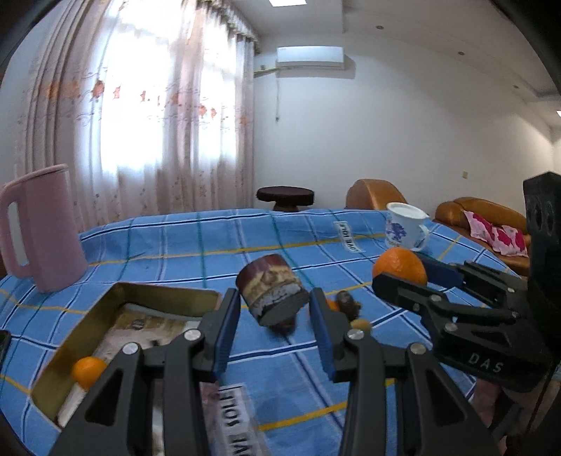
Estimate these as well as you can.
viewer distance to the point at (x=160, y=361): 6.3 cm
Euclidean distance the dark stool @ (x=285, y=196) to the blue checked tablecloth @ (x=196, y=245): 172.8 cm
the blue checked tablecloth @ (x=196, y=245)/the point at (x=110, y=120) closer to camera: the blue checked tablecloth @ (x=196, y=245)
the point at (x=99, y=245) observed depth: 35.0 cm
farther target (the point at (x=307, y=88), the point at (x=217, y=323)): the point at (x=307, y=88)
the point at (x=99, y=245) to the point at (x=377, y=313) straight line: 53.0 cm
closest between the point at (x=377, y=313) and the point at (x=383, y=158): the point at (x=377, y=313)
